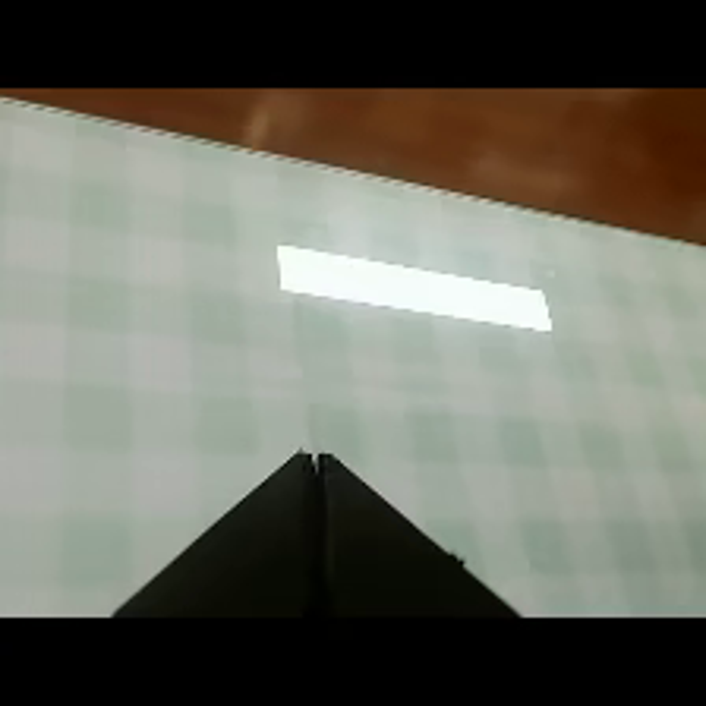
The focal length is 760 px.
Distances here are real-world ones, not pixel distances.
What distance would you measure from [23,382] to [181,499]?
114mm

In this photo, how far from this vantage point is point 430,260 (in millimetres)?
622

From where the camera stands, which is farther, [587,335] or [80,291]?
[587,335]

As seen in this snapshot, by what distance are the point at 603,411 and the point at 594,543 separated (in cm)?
11.9

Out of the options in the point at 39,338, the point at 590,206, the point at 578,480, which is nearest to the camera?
the point at 39,338

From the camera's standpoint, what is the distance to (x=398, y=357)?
1.841ft

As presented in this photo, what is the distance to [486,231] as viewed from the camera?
66.6 centimetres

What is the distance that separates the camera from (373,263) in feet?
1.955

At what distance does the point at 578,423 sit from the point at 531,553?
127 millimetres

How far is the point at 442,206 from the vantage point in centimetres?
65.9

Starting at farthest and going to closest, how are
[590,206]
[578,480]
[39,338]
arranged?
[590,206] → [578,480] → [39,338]

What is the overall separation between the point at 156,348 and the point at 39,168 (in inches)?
5.99

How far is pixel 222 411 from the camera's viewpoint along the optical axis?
0.484 m

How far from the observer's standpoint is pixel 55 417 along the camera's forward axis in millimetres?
439

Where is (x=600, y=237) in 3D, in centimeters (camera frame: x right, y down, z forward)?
(26.1, -12.3, 72.8)

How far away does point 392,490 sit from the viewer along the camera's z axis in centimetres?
50.6

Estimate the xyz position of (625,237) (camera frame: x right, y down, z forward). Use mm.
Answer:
(292, -125, 744)

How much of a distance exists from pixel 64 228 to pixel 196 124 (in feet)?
0.471

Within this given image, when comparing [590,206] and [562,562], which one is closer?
[562,562]

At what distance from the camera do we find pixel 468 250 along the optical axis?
0.645 metres

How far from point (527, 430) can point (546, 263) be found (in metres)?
0.179

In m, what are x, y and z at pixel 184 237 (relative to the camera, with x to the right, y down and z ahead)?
(-0.102, -0.090, 0.535)
